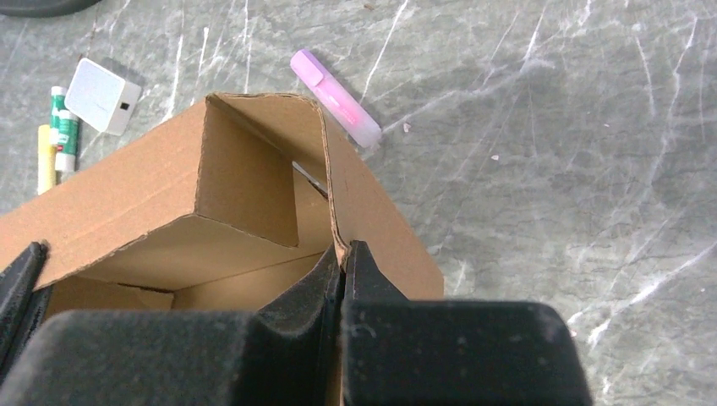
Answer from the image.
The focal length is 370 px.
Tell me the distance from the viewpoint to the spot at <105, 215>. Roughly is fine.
7 inches
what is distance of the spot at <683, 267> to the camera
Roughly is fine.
9 inches
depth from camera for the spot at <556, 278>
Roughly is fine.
10 inches
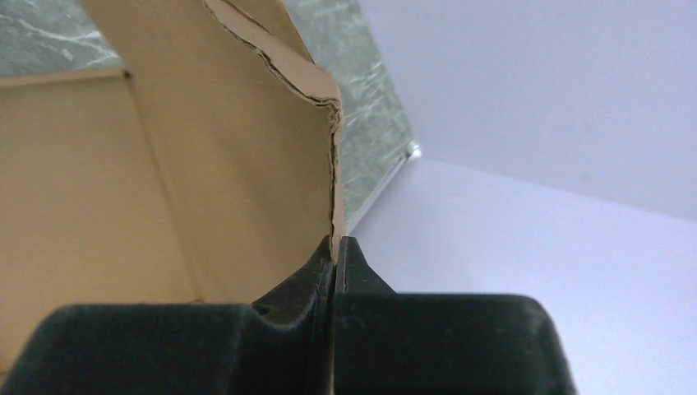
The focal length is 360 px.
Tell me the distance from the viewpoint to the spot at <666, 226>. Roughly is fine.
18 inches
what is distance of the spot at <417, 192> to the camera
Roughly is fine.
26 inches
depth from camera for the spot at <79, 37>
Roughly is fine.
12 inches
